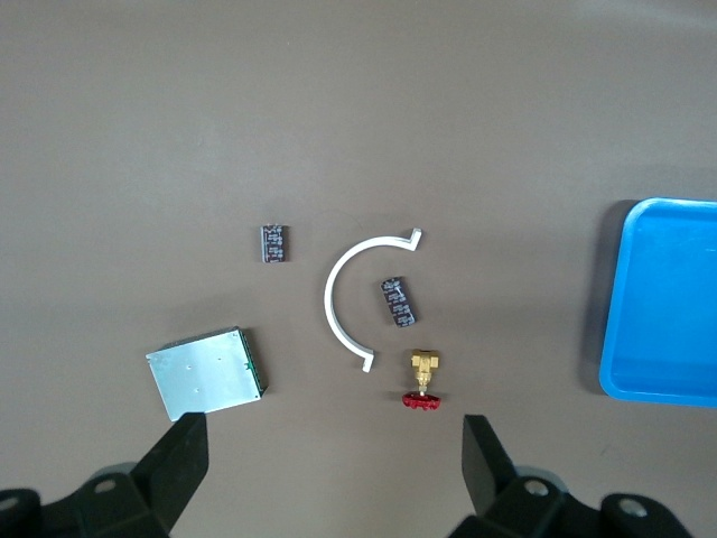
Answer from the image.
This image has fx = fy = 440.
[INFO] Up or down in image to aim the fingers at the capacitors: up
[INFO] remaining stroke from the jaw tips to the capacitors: 396 mm
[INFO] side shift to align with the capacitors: left: 103 mm
